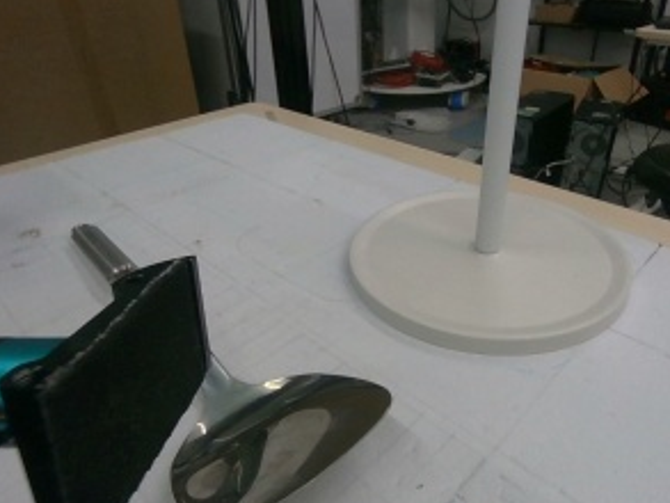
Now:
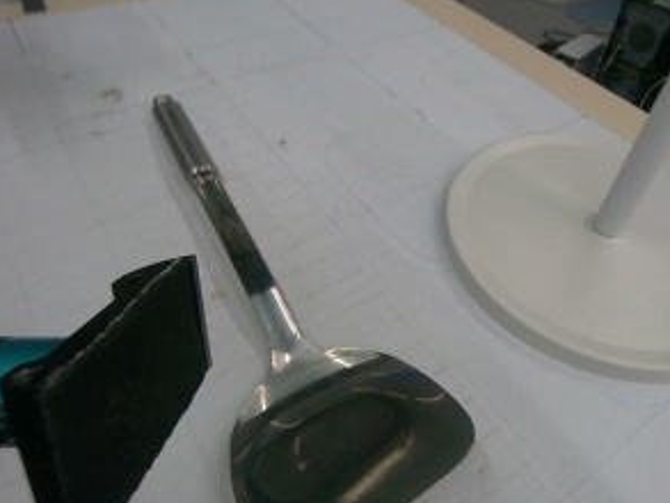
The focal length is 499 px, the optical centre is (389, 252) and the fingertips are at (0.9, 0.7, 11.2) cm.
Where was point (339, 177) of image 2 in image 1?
[252, 258]
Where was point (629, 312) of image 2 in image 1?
[519, 301]
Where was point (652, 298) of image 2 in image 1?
[536, 289]
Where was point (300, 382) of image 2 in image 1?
[235, 408]
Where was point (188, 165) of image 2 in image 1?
[109, 268]
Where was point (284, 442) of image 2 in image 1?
[225, 451]
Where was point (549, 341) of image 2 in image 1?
[455, 336]
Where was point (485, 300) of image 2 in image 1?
[395, 319]
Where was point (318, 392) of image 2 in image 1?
[255, 411]
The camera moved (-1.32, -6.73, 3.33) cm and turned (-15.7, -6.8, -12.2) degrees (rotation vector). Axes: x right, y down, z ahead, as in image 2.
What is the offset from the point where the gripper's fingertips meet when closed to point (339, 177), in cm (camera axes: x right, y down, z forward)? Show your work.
Same point in image 1: (252, 258)
Lens distortion: small
Without the rotation = (252, 258) rotated by (15.7, 6.8, 12.2) degrees = (326, 97)
Disparity in y = 97 - 177 = -80 px
Pixels from centre = 97 - 252 = -155 px
Depth = (focal length * move down - pixels from centre * move ahead) / disparity = (499 * (-6.73) - (-155) * 3.33) / (-80) = (-3358.27 - (-516.15)) / (-80) = -2842.12 / (-80) = 35.5 cm
Right of the camera = (x - centre x) * depth / focal length = (339 - 389) * 35.5 / 499 = -3.6 cm
Down from the camera = (y - centre y) * depth / focal length = (177 - 252) * 35.5 / 499 = -5.3 cm
From the fingertips = (right, down, depth) - fingertips = (-3.6, -5.3, 35.5) - (0.9, 0.7, 11.2) = (-4.5, -6.0, 24.3) cm
Between the fingers? no
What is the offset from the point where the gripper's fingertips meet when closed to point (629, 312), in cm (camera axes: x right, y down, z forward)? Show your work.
Same point in image 1: (519, 301)
Lens distortion: small
Without the rotation = (519, 301) rotated by (15.7, 6.8, 12.2) degrees = (586, 198)
Disparity in y = 198 - 312 = -114 px
Pixels from centre = 198 - 252 = -54 px
Depth = (focal length * move down - pixels from centre * move ahead) / disparity = (499 * (-6.73) - (-54) * 3.33) / (-114) = (-3358.27 - (-179.82)) / (-114) = -3178.45 / (-114) = 27.9 cm
Right of the camera ~ 13.6 cm
Down from the camera ~ 3.3 cm
From the fingertips = (right, down, depth) - fingertips = (13.6, 3.3, 27.9) - (0.9, 0.7, 11.2) = (12.7, 2.6, 16.7) cm
Between the fingers? no
